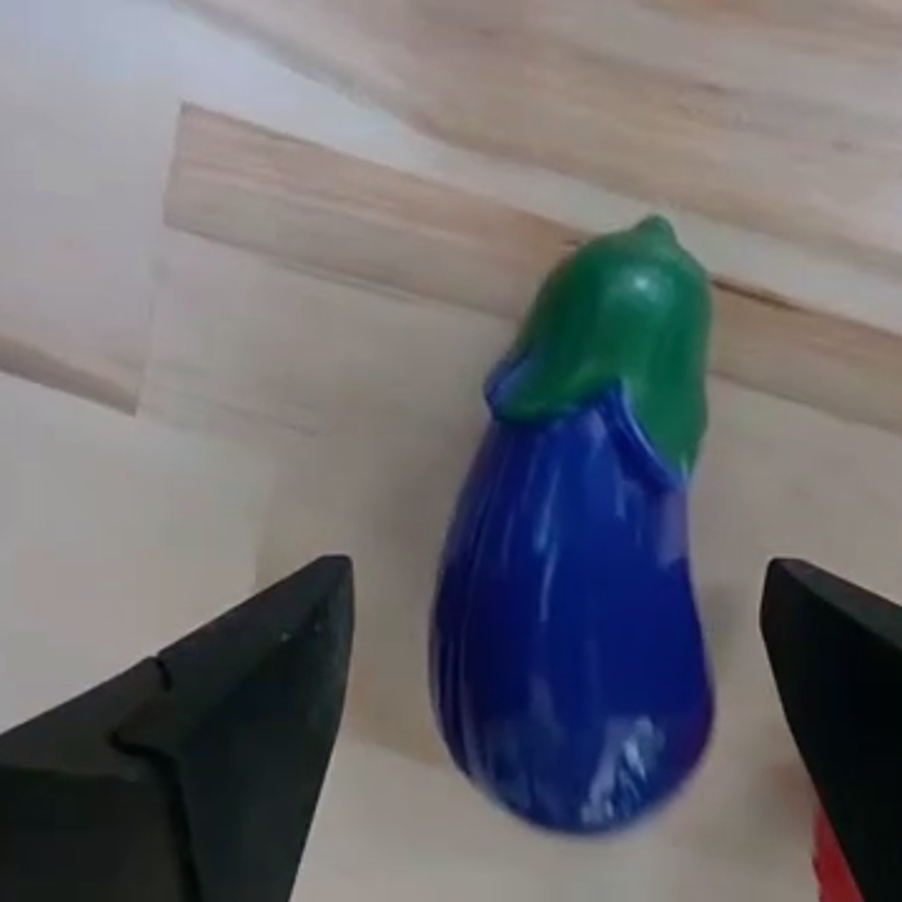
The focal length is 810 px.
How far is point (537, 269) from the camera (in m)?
0.11
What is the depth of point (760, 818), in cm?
13.5
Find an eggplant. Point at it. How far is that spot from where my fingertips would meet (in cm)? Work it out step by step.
Where the fingertips would meet: at (578, 600), depth ≈ 11.0 cm
Eggplant: at (572, 680), depth ≈ 9.0 cm
Ahead = object depth - fingertip depth = 9.0 - 11.0 = -2.0 cm
Right of the fingertips ≈ -0.2 cm
Down from the fingertips ≈ 0.5 cm
Straight-line distance = sqrt(ahead^2 + right^2 + down^2) = sqrt((-2.0)^2 + (-0.2)^2 + 0.5^2) = 2.1 cm
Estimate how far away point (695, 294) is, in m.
0.09
